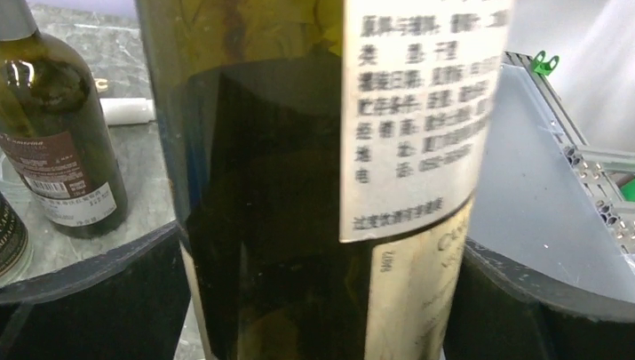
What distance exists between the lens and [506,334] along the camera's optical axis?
0.082 meters

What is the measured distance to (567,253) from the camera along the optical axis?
21.11 inches

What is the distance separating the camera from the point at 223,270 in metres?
0.070

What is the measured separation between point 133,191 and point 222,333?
0.407 meters

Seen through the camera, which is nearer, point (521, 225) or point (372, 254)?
point (372, 254)

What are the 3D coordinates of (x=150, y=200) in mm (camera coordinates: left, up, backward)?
(189, -23, -438)

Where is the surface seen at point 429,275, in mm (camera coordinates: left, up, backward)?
(-21, -18, -70)

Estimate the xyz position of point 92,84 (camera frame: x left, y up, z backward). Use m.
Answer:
(0.170, 0.073, -0.292)

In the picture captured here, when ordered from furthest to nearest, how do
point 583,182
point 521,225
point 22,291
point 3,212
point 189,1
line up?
point 583,182, point 521,225, point 3,212, point 22,291, point 189,1

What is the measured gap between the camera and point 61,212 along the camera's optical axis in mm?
344

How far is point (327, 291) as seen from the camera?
6.7cm

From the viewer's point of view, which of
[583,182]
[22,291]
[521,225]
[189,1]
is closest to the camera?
[189,1]

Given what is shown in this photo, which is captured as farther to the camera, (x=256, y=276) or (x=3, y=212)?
(x=3, y=212)

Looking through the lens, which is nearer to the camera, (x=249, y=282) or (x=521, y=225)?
(x=249, y=282)

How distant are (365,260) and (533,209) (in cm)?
60.2

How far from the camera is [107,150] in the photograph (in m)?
0.334

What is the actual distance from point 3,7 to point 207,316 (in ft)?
0.810

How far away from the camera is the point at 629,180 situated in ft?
2.228

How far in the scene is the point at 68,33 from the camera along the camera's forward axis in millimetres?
565

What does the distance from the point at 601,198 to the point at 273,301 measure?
2.415 ft

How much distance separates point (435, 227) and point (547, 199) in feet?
2.066

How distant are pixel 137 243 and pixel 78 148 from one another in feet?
0.757

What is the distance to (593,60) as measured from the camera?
88.0 centimetres
